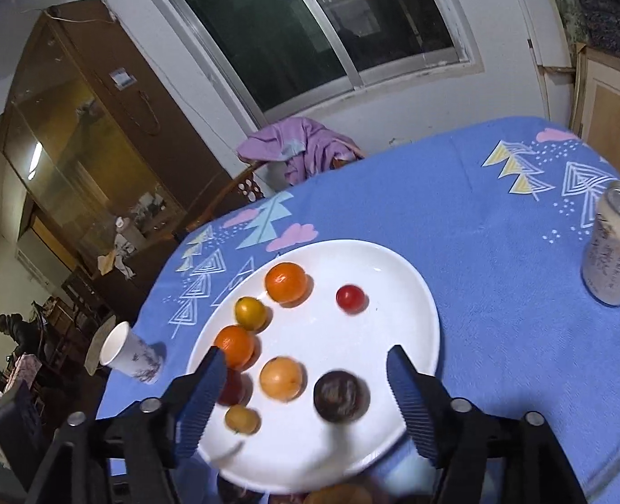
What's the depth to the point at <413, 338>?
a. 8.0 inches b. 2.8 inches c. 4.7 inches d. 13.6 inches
a
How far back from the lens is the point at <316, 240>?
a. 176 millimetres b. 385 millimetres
b
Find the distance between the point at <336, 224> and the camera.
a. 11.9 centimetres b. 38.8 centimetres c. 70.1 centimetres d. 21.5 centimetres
b
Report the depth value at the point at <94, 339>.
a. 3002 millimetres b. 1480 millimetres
b
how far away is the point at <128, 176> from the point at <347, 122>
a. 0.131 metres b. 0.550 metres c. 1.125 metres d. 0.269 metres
c
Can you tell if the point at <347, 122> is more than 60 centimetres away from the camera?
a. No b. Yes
b
